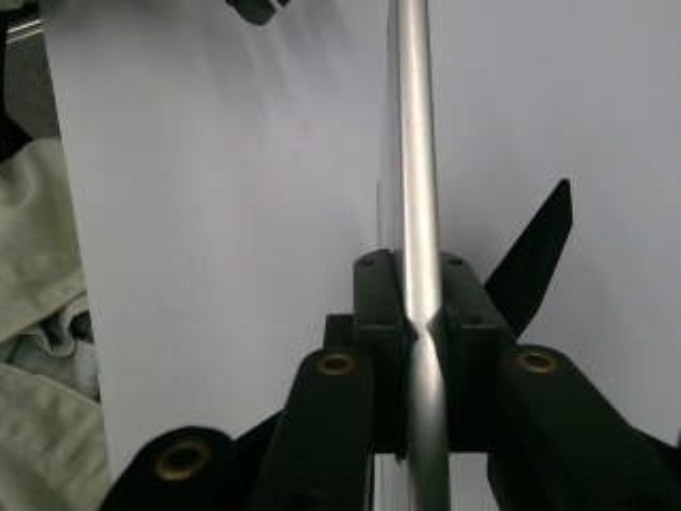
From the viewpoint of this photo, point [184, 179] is 31 cm away.
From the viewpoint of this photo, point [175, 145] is 32 cm away.
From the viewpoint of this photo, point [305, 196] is 29 cm away.
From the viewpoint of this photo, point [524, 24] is 30 cm away.
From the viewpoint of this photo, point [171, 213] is 31 cm away.
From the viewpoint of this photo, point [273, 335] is 28 cm away.
